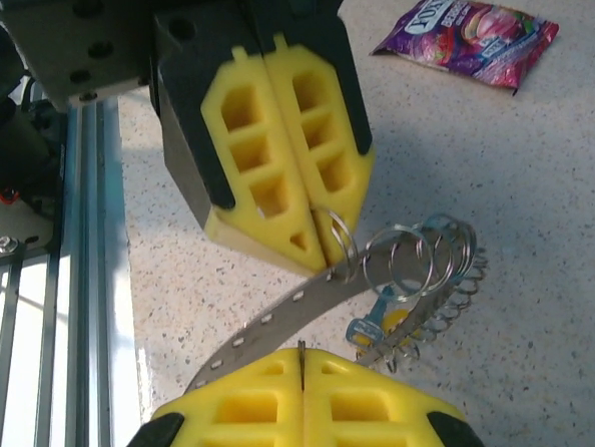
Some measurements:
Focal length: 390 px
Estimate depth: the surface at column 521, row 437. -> 8.9 inches.
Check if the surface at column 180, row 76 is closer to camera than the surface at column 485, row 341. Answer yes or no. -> Yes.
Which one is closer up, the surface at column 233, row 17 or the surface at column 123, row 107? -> The surface at column 233, row 17.
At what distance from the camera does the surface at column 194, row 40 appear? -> 3.6 inches.
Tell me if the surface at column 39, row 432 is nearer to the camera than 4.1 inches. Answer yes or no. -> No.
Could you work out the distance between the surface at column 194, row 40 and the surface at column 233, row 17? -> 0.5 inches.
